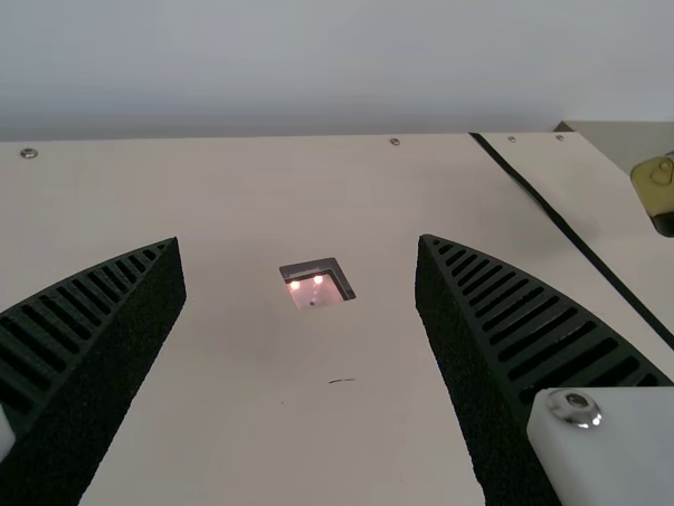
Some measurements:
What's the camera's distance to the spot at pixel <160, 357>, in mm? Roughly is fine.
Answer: about 323 millimetres
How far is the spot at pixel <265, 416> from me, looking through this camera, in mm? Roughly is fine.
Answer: about 321 millimetres
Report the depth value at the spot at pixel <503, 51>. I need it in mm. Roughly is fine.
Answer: about 690 millimetres
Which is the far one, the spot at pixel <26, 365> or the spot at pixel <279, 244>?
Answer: the spot at pixel <279, 244>
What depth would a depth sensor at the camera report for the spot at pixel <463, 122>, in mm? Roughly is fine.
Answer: about 772 millimetres
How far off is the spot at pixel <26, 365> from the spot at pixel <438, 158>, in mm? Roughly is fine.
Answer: about 612 millimetres
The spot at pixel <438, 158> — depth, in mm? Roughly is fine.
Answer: about 633 millimetres
